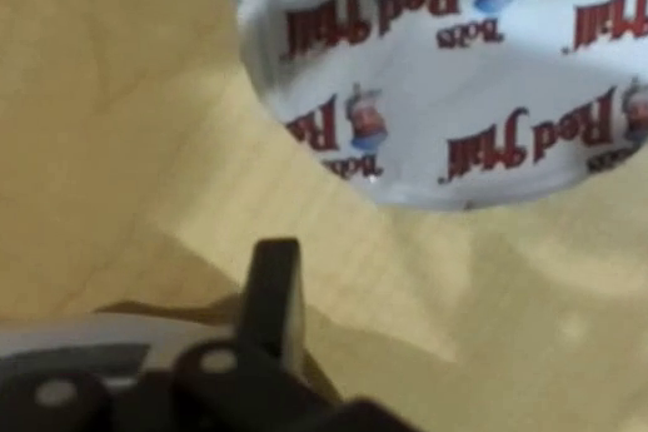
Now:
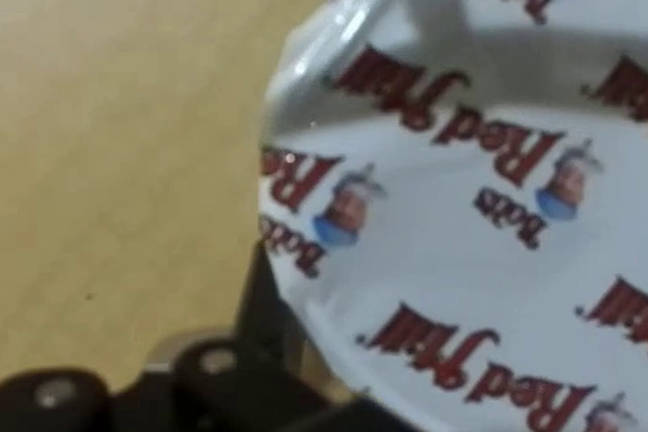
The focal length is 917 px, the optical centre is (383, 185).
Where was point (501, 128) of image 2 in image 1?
moved
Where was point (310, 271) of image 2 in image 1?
moved
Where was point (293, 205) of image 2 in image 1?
moved
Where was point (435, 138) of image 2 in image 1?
moved
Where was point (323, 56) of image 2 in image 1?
moved
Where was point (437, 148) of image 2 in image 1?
moved
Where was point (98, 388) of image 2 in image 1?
on the gripper
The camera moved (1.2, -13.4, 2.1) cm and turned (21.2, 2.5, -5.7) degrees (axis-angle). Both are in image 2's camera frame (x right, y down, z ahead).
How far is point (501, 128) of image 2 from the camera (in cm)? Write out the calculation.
In image 1: it moved, so can't triangulate
Depth by eye: about 12.7 cm
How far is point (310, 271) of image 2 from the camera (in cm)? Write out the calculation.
In image 1: it moved, so can't triangulate
Depth by eye: about 12.9 cm
